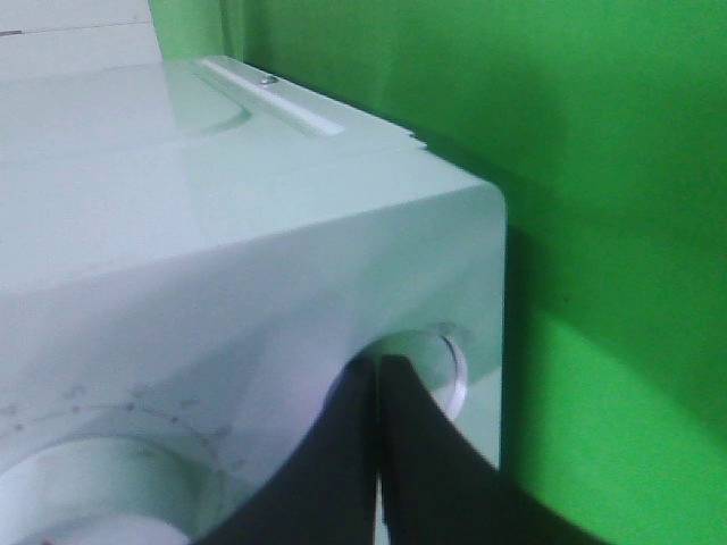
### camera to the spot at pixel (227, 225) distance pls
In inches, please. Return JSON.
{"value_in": 4.0}

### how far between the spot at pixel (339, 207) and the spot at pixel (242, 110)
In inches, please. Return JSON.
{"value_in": 3.7}

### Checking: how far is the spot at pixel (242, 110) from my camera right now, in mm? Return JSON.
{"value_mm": 186}

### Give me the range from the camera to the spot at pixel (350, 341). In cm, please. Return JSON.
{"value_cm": 11.0}

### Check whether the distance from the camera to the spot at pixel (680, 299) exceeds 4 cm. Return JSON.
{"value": true}

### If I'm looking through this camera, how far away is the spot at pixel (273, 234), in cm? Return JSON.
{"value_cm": 9.8}

